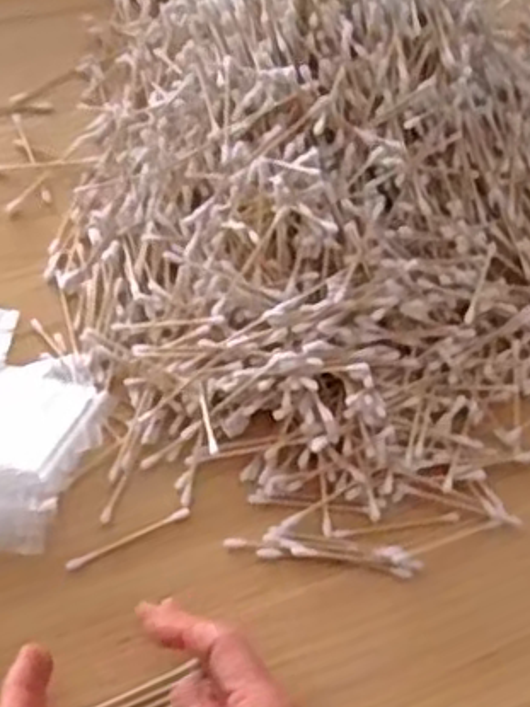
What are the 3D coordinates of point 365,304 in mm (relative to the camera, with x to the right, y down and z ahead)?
(52, -26, 530)

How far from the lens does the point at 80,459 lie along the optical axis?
1.676 feet

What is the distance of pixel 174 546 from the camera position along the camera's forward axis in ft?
1.685

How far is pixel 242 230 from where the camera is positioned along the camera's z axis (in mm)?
537

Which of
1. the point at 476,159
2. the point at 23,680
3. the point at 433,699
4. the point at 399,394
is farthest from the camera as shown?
the point at 476,159

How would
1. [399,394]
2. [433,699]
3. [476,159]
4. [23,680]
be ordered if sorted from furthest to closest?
[476,159], [399,394], [433,699], [23,680]

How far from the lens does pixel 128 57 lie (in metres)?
0.626

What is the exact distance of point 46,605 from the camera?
488mm

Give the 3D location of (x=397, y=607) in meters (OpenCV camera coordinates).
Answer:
(0.066, 0.127, 0.504)

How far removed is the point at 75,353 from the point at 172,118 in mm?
149

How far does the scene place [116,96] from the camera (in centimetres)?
62.7

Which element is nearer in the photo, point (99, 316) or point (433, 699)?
point (433, 699)

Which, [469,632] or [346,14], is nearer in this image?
[469,632]

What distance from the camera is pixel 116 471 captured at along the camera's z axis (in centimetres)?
52.4

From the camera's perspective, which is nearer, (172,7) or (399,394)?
(399,394)

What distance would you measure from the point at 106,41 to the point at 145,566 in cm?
35.0

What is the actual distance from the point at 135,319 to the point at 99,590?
15.0 cm

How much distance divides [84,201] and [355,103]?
0.550ft

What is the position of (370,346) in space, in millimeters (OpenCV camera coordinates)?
(55, -3, 531)

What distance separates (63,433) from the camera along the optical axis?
0.513 m

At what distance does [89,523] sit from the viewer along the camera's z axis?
507 mm

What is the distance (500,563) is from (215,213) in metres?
0.236
